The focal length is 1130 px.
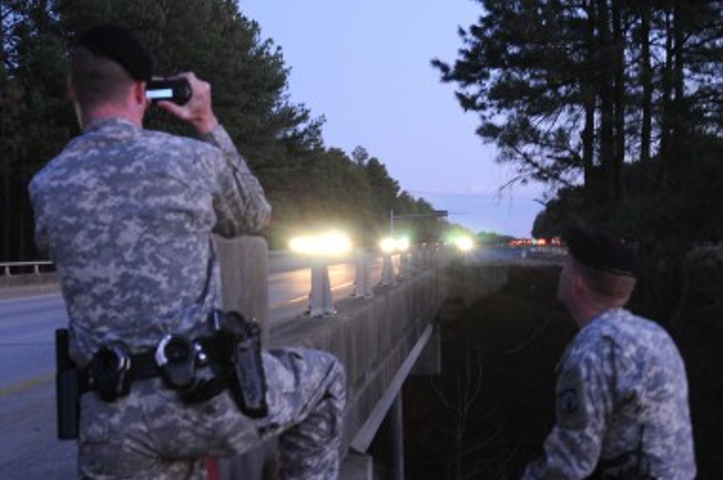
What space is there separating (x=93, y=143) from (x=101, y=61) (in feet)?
0.83

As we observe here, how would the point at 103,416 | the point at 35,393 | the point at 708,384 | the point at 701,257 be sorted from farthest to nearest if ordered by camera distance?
the point at 708,384 > the point at 701,257 > the point at 35,393 > the point at 103,416

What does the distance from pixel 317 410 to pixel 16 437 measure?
470cm

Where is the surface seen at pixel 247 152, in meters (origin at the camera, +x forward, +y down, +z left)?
(53.45, -4.13, 5.37)

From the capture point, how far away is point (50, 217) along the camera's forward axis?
3348 mm

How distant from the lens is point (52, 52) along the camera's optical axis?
42.5 metres

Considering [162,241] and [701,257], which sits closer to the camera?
[162,241]

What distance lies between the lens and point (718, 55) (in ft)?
51.9

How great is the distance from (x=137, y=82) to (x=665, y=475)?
2.23m

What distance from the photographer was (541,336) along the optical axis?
3258 cm

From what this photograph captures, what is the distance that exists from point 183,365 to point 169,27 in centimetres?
4543

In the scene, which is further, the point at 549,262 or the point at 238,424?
the point at 549,262

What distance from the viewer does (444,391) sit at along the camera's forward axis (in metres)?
32.5

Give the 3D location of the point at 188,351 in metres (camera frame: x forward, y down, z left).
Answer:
(3.14, 0.31, 0.48)

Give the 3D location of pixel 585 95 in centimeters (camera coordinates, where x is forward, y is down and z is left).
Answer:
(2591, -334, -518)

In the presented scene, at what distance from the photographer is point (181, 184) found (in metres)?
3.32

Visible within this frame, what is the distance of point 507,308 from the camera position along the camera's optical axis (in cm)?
4205

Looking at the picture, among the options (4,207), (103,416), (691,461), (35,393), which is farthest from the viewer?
(4,207)

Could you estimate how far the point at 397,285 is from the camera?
1619 centimetres

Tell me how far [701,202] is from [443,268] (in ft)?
70.6

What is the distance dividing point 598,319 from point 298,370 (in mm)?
1118

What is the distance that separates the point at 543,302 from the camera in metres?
44.4

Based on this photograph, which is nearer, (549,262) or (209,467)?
(209,467)
